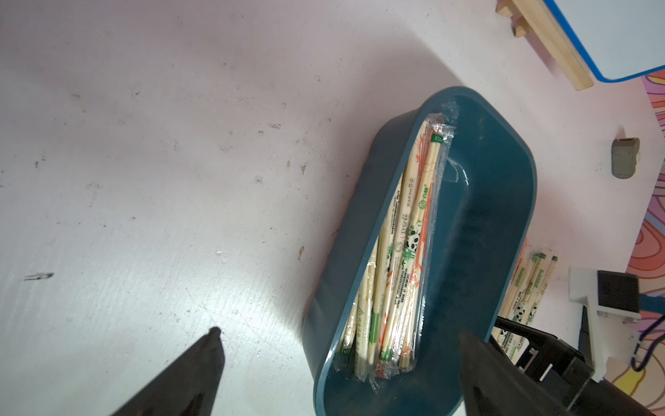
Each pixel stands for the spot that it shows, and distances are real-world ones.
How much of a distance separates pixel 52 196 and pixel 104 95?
5.8 centimetres

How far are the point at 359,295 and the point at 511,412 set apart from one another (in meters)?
0.16

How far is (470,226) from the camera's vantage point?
0.890ft

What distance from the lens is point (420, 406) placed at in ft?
0.76

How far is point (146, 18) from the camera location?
140 millimetres

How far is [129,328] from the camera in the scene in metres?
0.16

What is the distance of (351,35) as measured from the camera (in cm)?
19.1

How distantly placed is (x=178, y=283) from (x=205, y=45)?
142 mm

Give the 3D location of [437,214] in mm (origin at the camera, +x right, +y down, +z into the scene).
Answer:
(111, 7, 261)

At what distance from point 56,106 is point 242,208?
0.340 feet

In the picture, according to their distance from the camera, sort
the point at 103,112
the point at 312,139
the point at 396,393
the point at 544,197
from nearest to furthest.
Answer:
the point at 103,112, the point at 312,139, the point at 396,393, the point at 544,197

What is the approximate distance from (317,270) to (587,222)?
0.51 m

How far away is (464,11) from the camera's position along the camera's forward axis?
0.773ft

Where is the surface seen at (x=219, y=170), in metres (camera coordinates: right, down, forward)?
(-0.075, -0.024, 0.167)

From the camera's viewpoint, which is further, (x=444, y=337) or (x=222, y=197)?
(x=444, y=337)

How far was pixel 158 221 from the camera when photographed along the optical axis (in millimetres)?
157

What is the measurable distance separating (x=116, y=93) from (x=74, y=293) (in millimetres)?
109

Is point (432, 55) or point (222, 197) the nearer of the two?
point (222, 197)

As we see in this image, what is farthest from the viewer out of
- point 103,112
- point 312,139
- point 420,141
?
point 420,141

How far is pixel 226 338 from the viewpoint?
0.613 ft

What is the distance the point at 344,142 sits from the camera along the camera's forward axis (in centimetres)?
20.2

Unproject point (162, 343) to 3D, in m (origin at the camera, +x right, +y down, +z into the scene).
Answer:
(-0.114, 0.085, 0.169)
